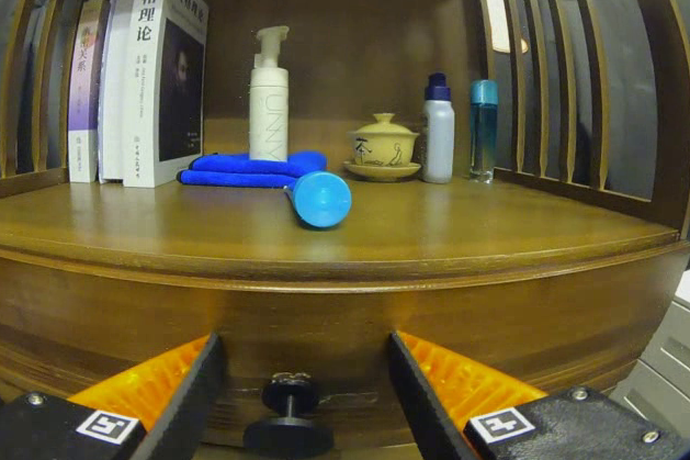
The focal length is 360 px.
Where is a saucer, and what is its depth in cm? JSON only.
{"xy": [383, 174], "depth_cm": 38.4}
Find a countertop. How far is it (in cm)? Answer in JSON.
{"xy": [207, 225], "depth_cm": 20.3}
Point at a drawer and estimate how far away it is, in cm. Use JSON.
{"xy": [295, 331], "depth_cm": 14.3}
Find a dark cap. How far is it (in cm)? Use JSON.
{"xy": [439, 90], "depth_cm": 38.0}
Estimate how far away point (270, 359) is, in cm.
14.4
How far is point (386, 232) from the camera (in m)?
0.195
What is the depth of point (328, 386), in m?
0.145
